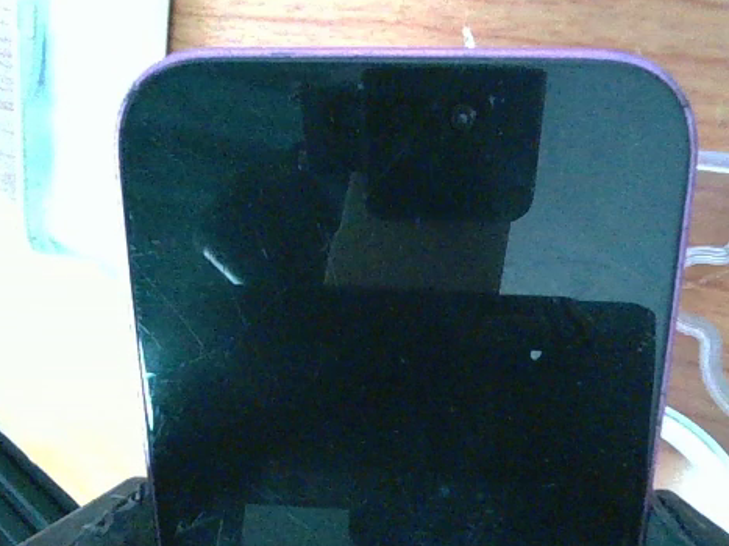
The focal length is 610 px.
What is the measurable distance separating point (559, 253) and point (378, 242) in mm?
22

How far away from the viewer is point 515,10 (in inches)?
5.07

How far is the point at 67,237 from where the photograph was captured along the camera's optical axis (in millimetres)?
243

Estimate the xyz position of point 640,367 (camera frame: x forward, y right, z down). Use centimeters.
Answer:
(7.6, 3.5, 1.2)

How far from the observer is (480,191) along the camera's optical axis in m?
0.073

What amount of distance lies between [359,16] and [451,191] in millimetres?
96

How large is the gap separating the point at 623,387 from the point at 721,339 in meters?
0.048

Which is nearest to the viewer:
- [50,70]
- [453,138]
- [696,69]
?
[453,138]

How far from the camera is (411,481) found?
3.10 inches

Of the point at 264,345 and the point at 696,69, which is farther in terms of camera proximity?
the point at 696,69

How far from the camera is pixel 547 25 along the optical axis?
0.125m

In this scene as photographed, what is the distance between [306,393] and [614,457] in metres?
0.041

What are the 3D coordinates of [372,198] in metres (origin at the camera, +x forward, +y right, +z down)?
(0.074, 0.001, -0.009)

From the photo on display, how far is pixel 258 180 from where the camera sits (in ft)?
0.244

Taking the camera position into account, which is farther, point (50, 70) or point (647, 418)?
point (50, 70)

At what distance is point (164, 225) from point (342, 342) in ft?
0.087

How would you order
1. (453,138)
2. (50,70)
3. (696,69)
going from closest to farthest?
1. (453,138)
2. (696,69)
3. (50,70)

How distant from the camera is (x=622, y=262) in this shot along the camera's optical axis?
0.074 m

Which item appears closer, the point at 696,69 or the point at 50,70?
the point at 696,69

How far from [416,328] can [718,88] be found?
76 millimetres

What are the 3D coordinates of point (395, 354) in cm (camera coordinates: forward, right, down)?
(7.7, 0.4, 1.0)

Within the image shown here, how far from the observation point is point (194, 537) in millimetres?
83

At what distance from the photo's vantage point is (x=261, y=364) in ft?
0.258
